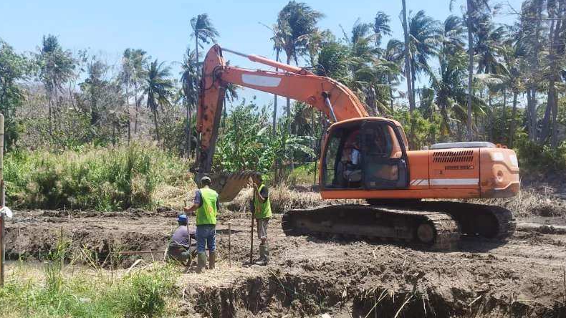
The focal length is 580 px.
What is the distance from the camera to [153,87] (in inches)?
1853

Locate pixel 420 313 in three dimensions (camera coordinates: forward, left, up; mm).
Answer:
(8242, -1923, -2174)

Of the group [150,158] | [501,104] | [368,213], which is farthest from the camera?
[501,104]

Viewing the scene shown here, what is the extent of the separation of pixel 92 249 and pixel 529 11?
22.7 meters

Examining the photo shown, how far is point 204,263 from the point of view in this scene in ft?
27.3

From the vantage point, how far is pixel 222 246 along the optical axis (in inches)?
424

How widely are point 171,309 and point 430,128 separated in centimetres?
2783

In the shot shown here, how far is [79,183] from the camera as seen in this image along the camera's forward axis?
17.0 metres

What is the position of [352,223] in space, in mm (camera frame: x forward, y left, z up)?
(11354, -1349, -1248)

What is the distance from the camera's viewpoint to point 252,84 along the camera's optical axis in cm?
1262

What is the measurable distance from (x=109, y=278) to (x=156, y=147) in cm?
1142

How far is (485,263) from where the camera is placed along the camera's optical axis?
29.2 feet

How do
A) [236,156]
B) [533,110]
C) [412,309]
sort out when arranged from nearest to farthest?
[412,309], [236,156], [533,110]

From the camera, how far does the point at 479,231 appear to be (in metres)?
11.5

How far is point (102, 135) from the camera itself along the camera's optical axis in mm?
38527

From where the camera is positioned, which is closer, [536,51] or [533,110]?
[536,51]

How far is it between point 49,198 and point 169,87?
31.3 metres

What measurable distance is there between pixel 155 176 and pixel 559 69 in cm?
1701

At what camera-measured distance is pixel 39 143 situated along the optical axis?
3302 cm

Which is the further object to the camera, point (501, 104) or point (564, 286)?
point (501, 104)

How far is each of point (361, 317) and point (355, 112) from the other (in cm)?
466

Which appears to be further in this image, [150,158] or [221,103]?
[150,158]

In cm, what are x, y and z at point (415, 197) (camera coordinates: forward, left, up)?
(1074, -241, -70)
